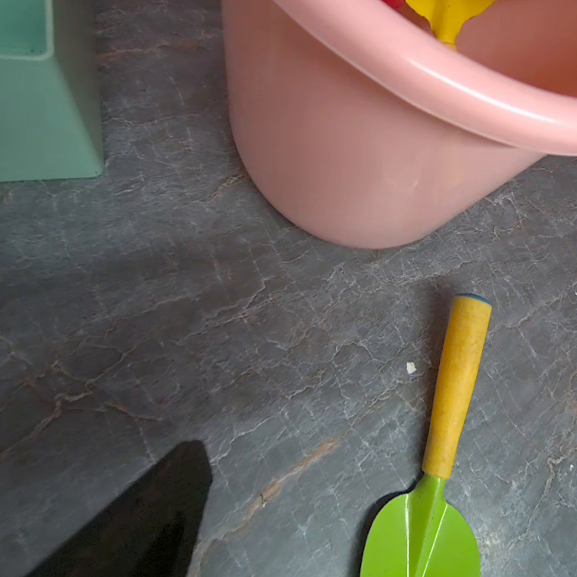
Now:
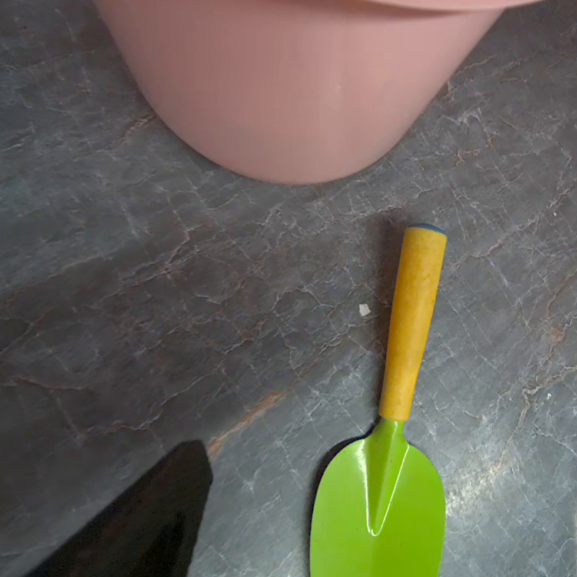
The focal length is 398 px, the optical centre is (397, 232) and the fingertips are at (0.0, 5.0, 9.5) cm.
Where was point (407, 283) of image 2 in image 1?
[457, 347]
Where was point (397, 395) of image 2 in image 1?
[442, 452]
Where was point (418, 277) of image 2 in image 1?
[467, 342]
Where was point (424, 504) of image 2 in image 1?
[459, 564]
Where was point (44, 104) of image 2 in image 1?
[153, 157]
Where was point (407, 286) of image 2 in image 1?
[456, 349]
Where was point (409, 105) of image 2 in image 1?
[466, 201]
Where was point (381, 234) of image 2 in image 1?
[428, 298]
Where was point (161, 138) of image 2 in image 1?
[247, 195]
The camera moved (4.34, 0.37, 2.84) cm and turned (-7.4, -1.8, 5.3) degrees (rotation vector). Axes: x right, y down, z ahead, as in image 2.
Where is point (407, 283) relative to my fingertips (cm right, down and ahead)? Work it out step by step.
In image 1: (457, 347)
Lens distortion: small
With the camera's turn undone = (457, 347) rotated by (7.4, 1.8, -5.3) degrees = (476, 287)
Disparity in x = 476 − 407 = 69 px
Pixels from centre = 476 − 397 = 79 px
Depth = (focal length × move right − pixels from centre × move ahead) / disparity = (398 × 4.34 − 79 × 2.84) / 69 = (1727.32 − 224.36) / 69 = 1502.96 / 69 = 21.8 cm
Right of the camera ≈ 0.5 cm
Down from the camera ≈ 2.6 cm
From the fingertips = (right, down, depth) − fingertips = (0.5, 2.6, 21.8) − (0.0, 5.0, 9.5) = (0.5, -2.4, 12.3) cm
Between the fingers? no
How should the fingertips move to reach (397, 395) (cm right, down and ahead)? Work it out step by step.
In image 1: (442, 452)
Lens distortion: small
With the camera's turn undone = (442, 452) rotated by (7.4, 1.8, -5.3) degrees = (468, 385)
Disparity in x = 468 − 397 = 71 px
Pixels from centre = 468 − 397 = 71 px
Depth = (focal length × move right − pixels from centre × move ahead) / disparity = (398 × 4.34 − 71 × 2.84) / 71 = (1727.32 − 201.64) / 71 = 1525.68 / 71 = 21.5 cm
Right of the camera ≈ 0.0 cm
Down from the camera ≈ 8.2 cm
From the fingertips = (right, down, depth) − fingertips = (0.0, 8.2, 21.5) − (0.0, 5.0, 9.5) = (0.0, 3.2, 12.0) cm
Between the fingers? no
